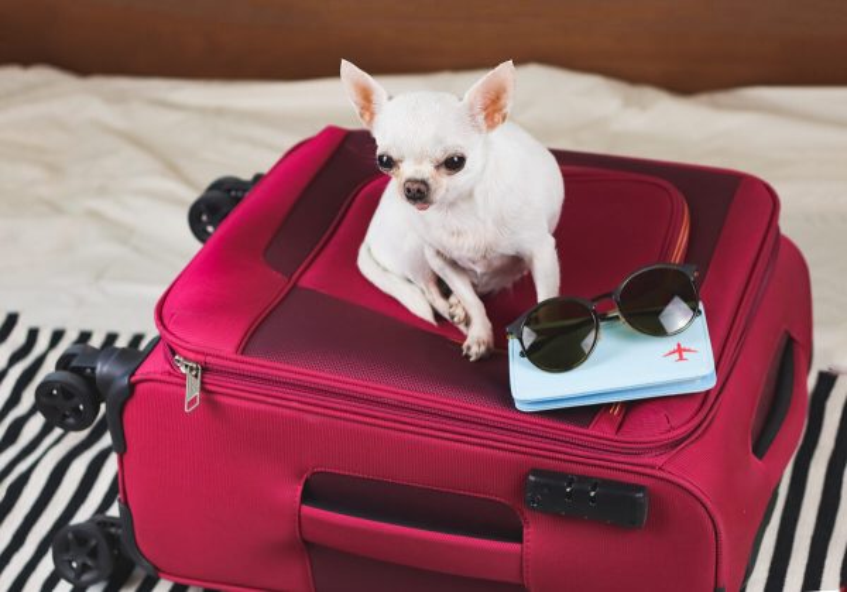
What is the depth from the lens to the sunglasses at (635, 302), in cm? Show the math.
Edge pixels: (521, 348), (699, 286)
True size across the view ≈ 13.8 cm
Size in pixels = sqrt((699 - 521)^2 + (348 - 286)^2) = 188 px
Focal length ≈ 1950 px
Depth = focal length * true size / size in pixels = 1950 * 13.8 / 188 = 143.1 cm
